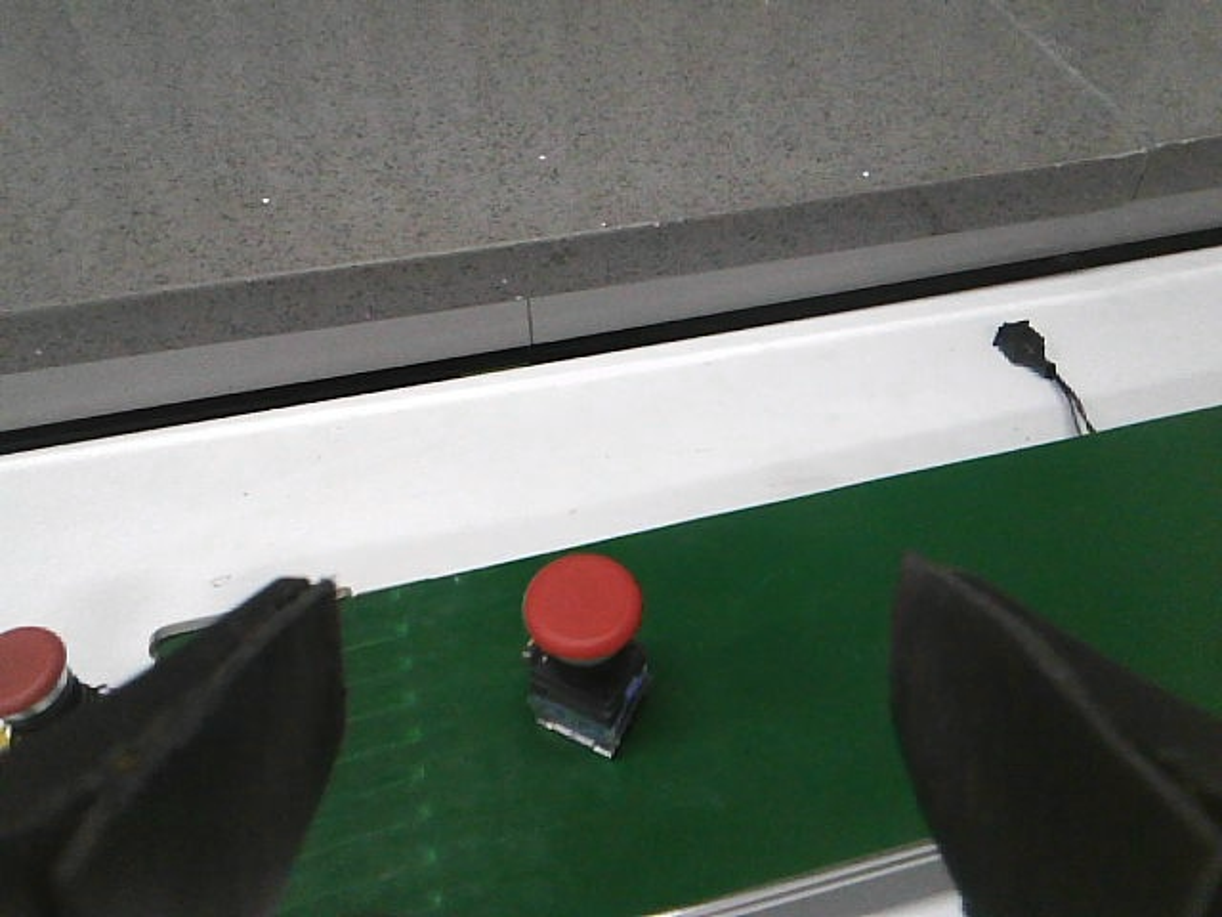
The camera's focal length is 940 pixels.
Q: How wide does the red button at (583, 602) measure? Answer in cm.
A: 3.8 cm
